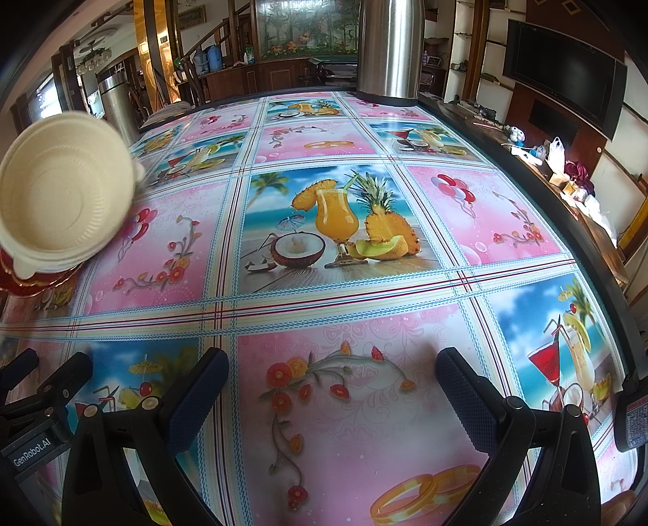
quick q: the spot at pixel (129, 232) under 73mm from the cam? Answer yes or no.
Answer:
no
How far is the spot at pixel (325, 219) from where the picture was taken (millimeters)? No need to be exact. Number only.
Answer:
168
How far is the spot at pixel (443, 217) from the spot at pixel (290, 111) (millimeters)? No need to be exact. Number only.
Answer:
316
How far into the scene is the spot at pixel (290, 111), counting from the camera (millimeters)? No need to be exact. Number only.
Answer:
335
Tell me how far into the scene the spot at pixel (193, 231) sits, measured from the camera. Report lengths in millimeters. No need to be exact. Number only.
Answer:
162
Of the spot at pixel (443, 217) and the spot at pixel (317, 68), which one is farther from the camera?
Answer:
spot at pixel (317, 68)
